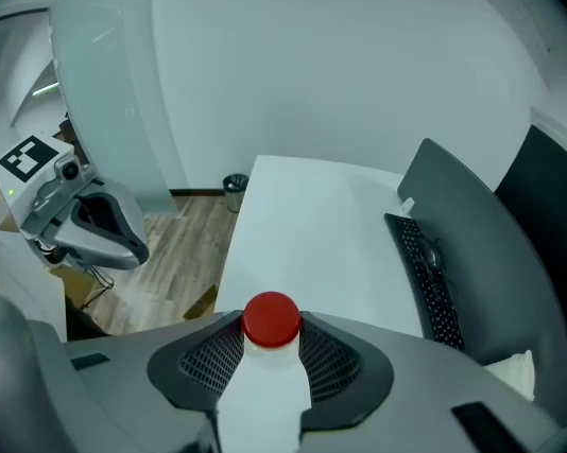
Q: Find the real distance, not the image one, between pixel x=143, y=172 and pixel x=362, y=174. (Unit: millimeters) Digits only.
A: 1646
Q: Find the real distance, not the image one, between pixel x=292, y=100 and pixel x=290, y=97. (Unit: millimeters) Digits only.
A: 28
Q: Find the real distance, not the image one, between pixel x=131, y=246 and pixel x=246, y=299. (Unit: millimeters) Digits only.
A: 242
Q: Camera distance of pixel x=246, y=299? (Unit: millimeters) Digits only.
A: 296
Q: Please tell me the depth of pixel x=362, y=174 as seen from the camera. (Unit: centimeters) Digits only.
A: 67.8
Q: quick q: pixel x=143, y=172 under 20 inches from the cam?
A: no
